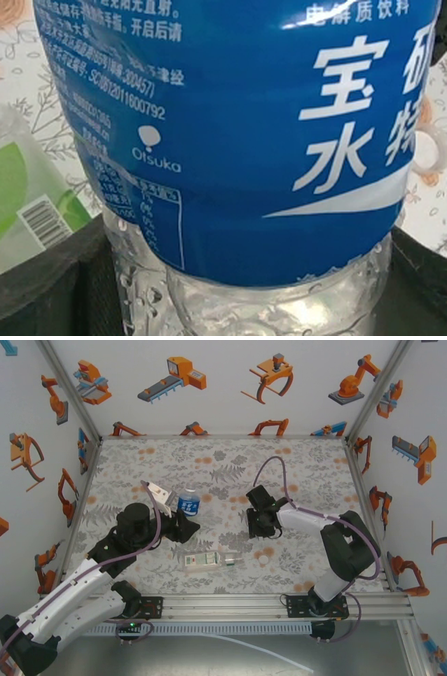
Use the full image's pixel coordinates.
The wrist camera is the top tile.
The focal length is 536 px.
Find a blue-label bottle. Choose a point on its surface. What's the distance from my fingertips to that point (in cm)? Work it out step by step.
Where the fingertips would meet: pixel (246, 213), depth ≈ 14.9 cm
Blue-label bottle: pixel (247, 91), depth ≈ 6.4 cm
Forward = object depth − fingertip depth = 6.4 − 14.9 = -8.5 cm
Right of the fingertips ≈ -0.1 cm
Down from the fingertips ≈ -2.5 cm
Distance = √(forward² + right² + down²) = √((-8.5)² + (-0.1)² + (-2.5)²) = 8.9 cm
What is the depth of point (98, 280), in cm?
10.8
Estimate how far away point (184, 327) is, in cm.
10.5
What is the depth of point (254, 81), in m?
0.063
